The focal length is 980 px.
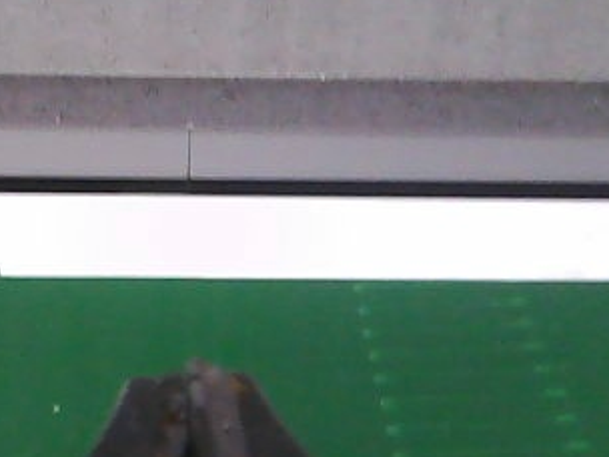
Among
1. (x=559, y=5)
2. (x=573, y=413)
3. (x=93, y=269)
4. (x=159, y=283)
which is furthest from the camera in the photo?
(x=559, y=5)

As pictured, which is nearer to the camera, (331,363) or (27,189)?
(331,363)

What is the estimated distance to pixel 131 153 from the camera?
63.6 cm

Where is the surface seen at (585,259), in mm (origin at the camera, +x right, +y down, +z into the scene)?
(171, 19, 635)

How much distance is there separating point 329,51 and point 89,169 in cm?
17.6

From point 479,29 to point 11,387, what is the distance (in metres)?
0.410

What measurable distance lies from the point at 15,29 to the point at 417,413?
375 millimetres

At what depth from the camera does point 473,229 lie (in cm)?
65.3

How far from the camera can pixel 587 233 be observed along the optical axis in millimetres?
659

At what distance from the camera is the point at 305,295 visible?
1.580 ft

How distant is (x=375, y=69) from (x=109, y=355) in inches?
10.79

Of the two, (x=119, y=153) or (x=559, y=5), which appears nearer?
(x=119, y=153)

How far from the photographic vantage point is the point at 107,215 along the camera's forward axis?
0.632 metres

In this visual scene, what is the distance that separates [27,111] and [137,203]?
96 millimetres

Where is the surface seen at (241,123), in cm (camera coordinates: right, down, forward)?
(-4.0, -6.7, 62.7)

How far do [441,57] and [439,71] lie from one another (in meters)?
0.019

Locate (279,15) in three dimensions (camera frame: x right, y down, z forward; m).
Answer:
(-0.017, -0.146, 0.675)

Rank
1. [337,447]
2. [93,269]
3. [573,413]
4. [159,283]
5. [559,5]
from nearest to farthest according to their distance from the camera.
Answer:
[337,447]
[573,413]
[159,283]
[93,269]
[559,5]

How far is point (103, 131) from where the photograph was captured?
620mm

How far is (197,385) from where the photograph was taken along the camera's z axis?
0.381ft

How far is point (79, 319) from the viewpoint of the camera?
45.4cm

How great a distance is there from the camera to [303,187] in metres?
0.671

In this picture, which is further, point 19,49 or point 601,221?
point 601,221
